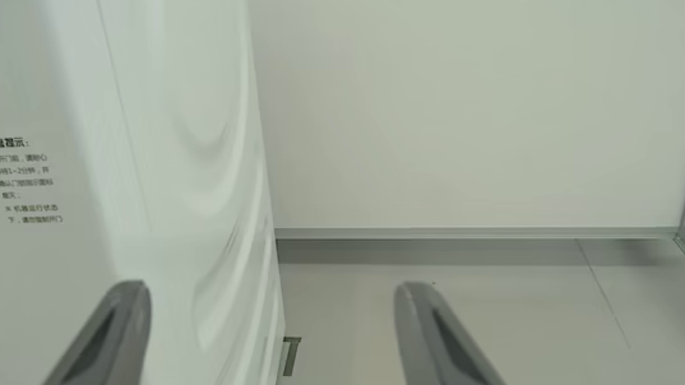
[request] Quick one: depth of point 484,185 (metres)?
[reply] About 0.954 metres.
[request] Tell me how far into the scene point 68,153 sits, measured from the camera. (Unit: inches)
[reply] About 11.0 inches.
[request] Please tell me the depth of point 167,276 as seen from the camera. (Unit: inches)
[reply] About 14.9 inches.
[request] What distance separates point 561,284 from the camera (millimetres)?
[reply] About 980 millimetres.
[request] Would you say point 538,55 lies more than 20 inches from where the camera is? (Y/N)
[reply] Y.
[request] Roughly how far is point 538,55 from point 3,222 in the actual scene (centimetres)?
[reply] About 74.3 centimetres.
